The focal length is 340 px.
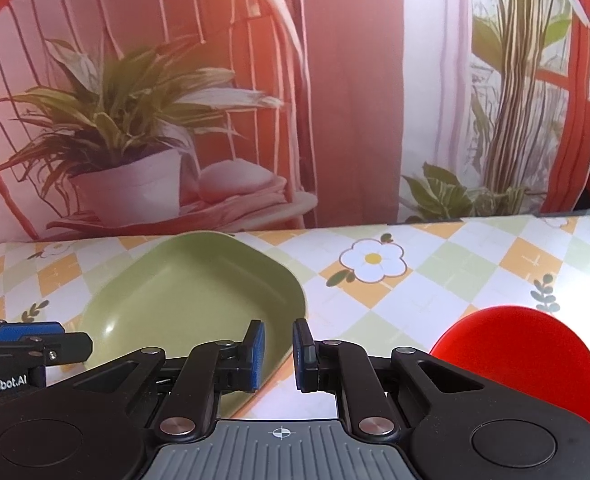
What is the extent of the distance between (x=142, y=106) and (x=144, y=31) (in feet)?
0.265

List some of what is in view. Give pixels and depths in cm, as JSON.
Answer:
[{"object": "red round dish", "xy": [520, 357], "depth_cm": 16.0}]

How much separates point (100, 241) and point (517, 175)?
1.964ft

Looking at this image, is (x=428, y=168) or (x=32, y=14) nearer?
(x=32, y=14)

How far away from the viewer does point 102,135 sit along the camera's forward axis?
31.4cm

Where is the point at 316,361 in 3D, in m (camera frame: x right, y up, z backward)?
(0.007, -0.037, -0.100)

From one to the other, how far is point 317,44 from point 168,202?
9.65 inches

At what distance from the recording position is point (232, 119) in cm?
34.1

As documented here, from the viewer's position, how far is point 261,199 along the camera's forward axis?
417 mm

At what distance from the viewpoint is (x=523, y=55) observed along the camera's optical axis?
31.7 cm

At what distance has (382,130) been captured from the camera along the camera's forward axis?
38.2 cm

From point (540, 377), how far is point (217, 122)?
14.26 inches

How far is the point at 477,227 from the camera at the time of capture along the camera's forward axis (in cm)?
31.1

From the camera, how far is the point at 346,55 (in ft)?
1.025

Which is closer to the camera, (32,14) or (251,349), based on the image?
(251,349)

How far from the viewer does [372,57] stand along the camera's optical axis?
12.55 inches

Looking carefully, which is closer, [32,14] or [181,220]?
[32,14]

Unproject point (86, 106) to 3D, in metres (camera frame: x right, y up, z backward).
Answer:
(-0.218, 0.143, -0.287)
